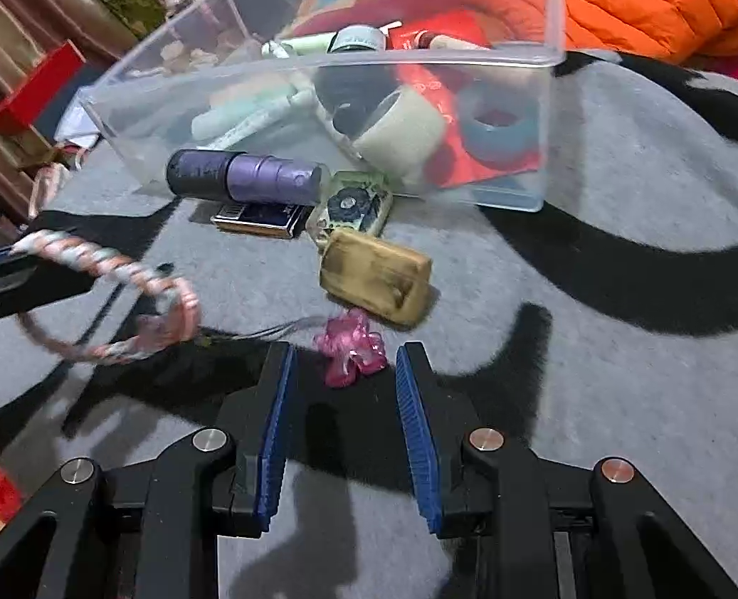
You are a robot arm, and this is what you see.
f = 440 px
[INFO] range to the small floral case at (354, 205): 180mm
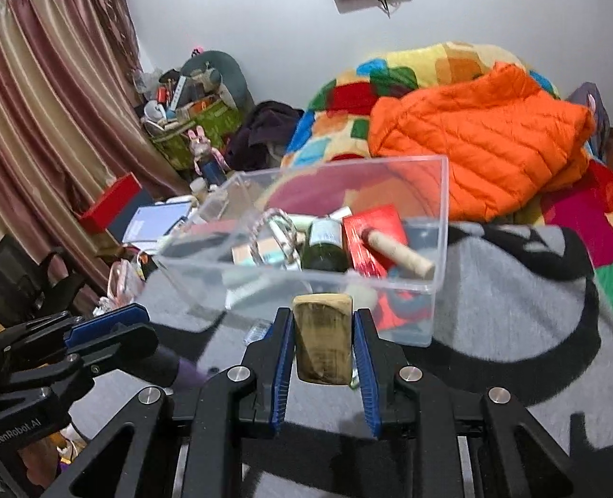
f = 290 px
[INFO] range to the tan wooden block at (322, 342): 117mm
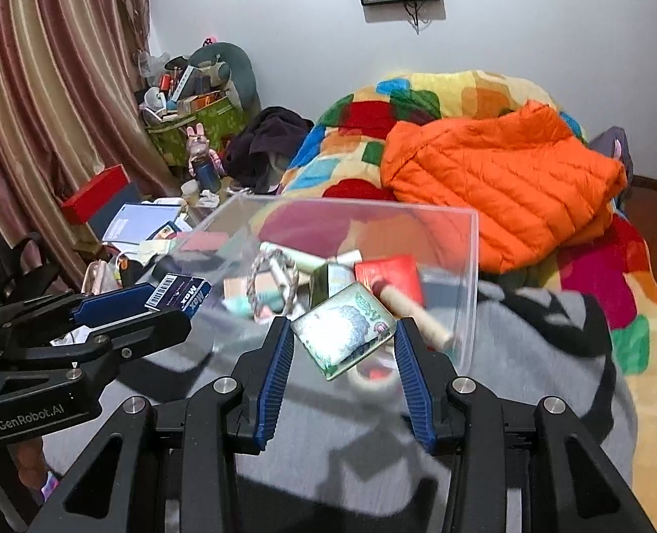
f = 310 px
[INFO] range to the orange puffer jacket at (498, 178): 434mm
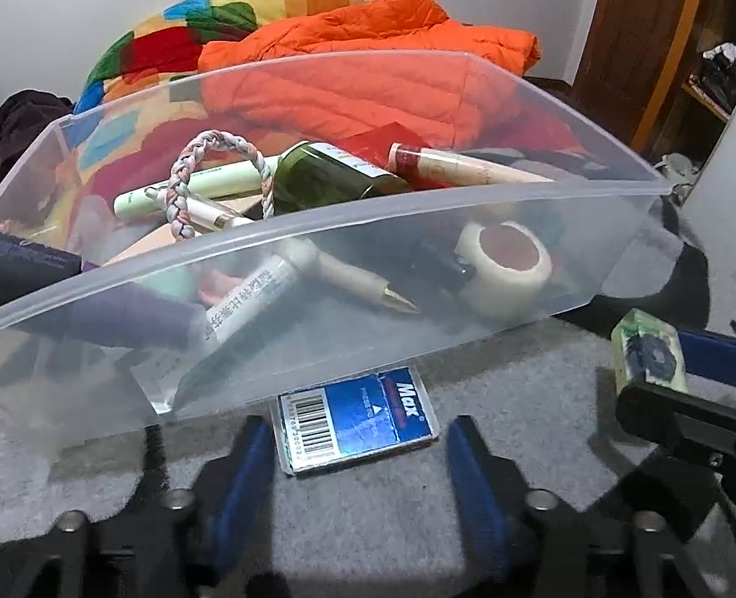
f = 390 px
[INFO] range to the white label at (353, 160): 152mm
